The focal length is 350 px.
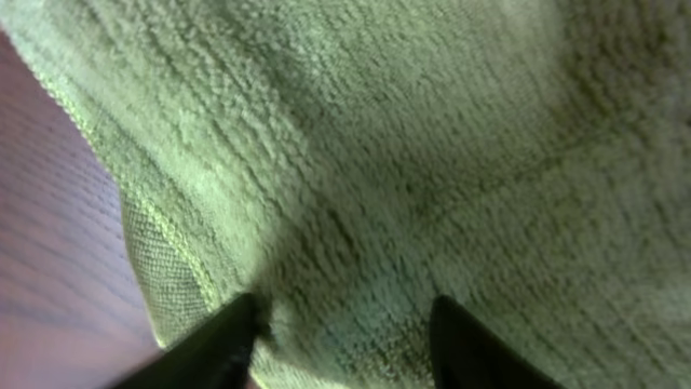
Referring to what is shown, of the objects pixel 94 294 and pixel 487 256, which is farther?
pixel 94 294

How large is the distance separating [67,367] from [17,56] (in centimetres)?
12.5

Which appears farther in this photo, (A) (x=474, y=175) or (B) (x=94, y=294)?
(B) (x=94, y=294)

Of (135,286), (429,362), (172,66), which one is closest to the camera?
(172,66)

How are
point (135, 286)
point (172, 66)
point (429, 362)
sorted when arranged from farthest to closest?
point (135, 286) → point (429, 362) → point (172, 66)

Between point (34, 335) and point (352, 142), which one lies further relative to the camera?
point (34, 335)

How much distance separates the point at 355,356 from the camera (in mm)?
101

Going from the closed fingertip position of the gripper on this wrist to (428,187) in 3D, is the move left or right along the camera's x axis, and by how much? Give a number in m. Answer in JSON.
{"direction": "right", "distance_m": 0.023}

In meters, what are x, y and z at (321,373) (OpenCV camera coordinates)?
(-0.006, 0.054, 0.104)

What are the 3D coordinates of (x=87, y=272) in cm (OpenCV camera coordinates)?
(-9.6, 3.0, 13.1)

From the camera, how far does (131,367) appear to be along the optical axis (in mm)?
146

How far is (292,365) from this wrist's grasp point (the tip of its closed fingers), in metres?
0.024

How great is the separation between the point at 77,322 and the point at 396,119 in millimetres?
149

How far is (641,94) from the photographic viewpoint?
3.39 inches

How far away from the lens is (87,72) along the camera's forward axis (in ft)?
0.280

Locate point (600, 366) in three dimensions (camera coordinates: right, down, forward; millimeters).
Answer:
(76, 51, 102)

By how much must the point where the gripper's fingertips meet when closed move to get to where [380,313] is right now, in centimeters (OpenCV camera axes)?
(1.1, -0.1, 0.3)

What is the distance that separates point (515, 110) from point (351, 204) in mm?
49

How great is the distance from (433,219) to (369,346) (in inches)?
1.60

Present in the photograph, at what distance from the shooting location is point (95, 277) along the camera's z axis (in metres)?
0.132

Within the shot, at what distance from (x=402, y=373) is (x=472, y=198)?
2.19 inches

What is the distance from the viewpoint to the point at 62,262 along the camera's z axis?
130 millimetres

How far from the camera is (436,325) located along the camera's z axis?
0.088 m

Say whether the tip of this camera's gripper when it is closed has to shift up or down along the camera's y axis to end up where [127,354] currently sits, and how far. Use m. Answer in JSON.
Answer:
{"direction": "down", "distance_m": 0.032}

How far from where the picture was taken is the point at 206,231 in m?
0.097

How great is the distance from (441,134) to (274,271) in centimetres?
5.7

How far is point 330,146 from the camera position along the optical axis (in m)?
0.089
